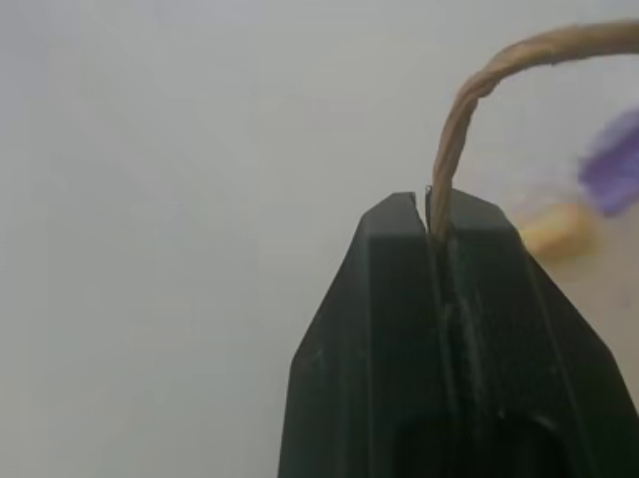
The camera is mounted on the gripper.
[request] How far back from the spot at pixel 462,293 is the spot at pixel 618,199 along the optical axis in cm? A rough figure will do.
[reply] 60
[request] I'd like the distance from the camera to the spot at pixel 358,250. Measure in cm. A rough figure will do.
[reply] 8
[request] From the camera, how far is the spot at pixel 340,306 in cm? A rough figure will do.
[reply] 7
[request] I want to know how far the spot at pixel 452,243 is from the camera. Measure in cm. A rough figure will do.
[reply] 7
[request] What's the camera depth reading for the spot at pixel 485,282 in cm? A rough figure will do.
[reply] 7
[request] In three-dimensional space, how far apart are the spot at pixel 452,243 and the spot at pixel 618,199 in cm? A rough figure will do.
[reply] 66
